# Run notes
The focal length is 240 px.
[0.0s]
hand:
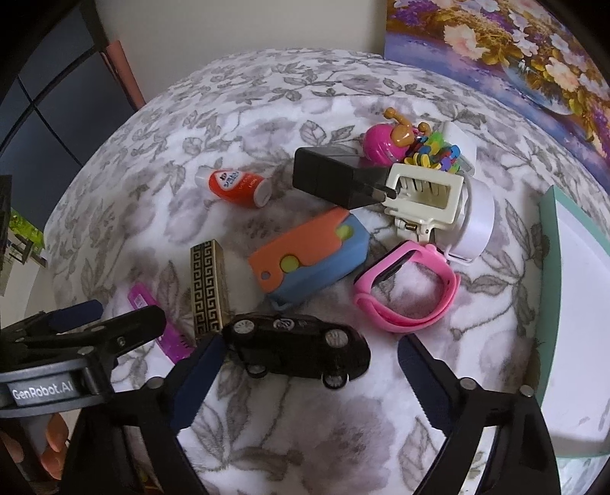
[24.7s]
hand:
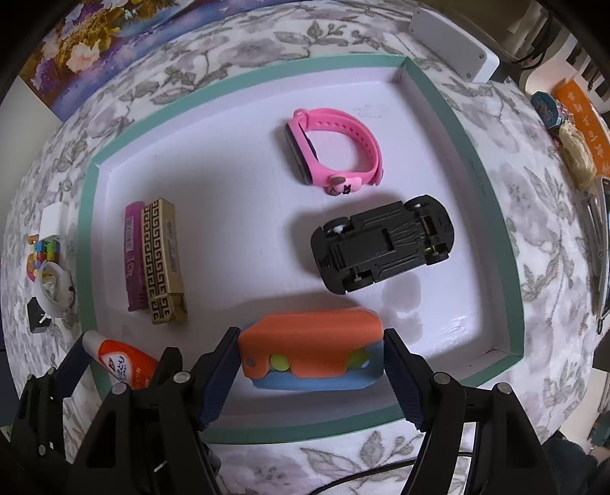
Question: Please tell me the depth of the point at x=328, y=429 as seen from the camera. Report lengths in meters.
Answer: 0.098

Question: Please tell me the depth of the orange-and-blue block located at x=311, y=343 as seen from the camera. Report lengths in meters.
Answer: 0.098

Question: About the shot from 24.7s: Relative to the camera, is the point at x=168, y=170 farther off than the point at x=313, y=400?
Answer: Yes.

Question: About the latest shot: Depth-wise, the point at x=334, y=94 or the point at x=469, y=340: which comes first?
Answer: point at x=469, y=340

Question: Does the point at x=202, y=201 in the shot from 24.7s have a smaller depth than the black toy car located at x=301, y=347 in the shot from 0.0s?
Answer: No.

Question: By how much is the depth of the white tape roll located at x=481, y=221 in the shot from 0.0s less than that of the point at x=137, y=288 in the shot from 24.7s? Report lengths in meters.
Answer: 0.024

